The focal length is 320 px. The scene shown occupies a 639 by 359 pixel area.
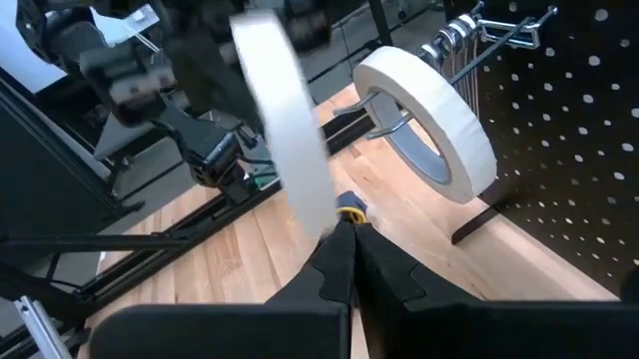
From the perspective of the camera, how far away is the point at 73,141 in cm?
255.1

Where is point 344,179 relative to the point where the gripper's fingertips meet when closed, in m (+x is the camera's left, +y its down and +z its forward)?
(-0.023, -0.018, 0.442)

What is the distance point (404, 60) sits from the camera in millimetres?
181

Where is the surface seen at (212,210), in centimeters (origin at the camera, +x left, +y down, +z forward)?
(21.9, 6.0, 62.3)

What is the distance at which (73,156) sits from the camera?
7.982 ft

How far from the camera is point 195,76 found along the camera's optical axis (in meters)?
0.213

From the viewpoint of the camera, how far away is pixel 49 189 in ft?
7.311

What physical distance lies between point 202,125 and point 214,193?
0.695 feet

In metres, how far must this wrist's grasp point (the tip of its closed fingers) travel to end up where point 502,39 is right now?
0.162

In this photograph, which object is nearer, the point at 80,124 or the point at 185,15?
the point at 185,15

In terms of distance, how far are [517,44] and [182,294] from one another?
55.4cm

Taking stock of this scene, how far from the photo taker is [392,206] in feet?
1.544

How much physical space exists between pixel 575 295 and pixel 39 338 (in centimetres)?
73.5

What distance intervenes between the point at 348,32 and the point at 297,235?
2979mm

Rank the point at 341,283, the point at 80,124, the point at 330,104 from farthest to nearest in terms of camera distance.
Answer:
1. the point at 80,124
2. the point at 330,104
3. the point at 341,283

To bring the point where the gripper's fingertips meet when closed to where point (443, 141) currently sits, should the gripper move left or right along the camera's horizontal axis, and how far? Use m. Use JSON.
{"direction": "right", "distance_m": 0.056}

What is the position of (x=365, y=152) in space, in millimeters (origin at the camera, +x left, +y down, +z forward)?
(-72, -50, 578)

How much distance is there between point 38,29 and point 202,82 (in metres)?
0.366

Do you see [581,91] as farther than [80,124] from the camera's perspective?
No

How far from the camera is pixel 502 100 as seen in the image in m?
0.262

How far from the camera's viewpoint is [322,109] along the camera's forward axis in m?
0.734

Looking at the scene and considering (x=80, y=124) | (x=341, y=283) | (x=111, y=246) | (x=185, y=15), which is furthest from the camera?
(x=80, y=124)

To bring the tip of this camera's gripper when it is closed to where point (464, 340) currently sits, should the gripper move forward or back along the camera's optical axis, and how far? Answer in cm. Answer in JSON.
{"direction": "back", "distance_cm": 7.1}

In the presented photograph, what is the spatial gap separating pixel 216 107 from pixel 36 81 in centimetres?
296.1

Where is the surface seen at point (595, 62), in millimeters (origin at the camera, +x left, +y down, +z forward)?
(-149, -65, 176)

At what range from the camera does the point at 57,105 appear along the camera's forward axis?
250.9 centimetres

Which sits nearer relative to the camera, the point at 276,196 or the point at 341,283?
the point at 341,283
